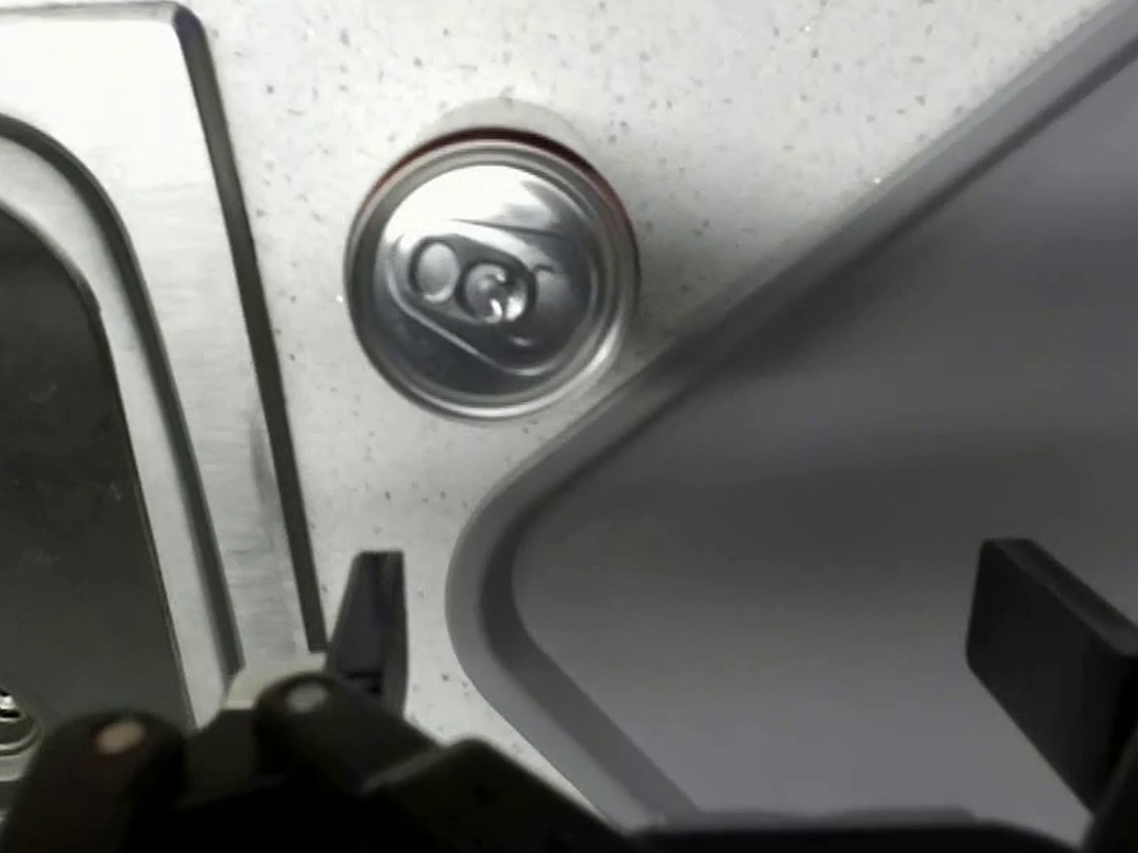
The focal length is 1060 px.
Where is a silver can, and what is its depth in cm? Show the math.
Position in the image: (490, 243)
Endpoints: (372, 361), (606, 184)
Span in the image = √((606 - 372)² + (361 - 184)²) = 293 px
Actual span ≈ 5.5 cm
Distance = focal length · actual span / span in the image = 1060 · 5.5 / 293 = 19.9 cm
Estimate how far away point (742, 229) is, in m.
0.294
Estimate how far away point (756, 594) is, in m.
0.335
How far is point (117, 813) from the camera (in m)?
0.094
